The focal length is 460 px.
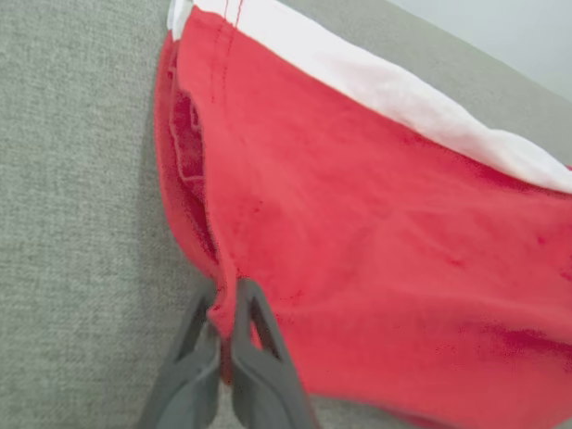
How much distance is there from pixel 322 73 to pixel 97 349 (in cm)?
13.4

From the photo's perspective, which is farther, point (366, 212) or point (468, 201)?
point (468, 201)

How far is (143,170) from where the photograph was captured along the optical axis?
0.408 ft

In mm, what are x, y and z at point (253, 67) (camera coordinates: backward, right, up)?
(-166, -12, 53)

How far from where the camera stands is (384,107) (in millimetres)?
195

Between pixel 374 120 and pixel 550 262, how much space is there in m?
0.100

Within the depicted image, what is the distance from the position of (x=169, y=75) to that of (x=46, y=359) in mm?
99

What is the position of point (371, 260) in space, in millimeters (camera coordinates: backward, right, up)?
(-143, 26, -14)

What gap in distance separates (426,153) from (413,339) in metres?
0.091

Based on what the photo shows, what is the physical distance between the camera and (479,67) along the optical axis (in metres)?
0.347

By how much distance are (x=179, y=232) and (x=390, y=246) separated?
0.071m

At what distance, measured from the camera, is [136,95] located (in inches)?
5.44

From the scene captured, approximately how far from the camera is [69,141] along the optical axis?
116 millimetres

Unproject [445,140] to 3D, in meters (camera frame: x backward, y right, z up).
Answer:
(-0.209, 0.067, 0.031)

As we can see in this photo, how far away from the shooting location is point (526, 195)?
226mm

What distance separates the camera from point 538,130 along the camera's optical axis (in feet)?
1.150

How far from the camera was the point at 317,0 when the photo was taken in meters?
0.259

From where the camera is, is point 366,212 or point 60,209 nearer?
point 60,209

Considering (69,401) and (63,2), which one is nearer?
(69,401)

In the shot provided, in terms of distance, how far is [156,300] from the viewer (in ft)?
0.350

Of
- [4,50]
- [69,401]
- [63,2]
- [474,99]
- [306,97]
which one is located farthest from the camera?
[474,99]

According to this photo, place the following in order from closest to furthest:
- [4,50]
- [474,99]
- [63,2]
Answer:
[4,50]
[63,2]
[474,99]
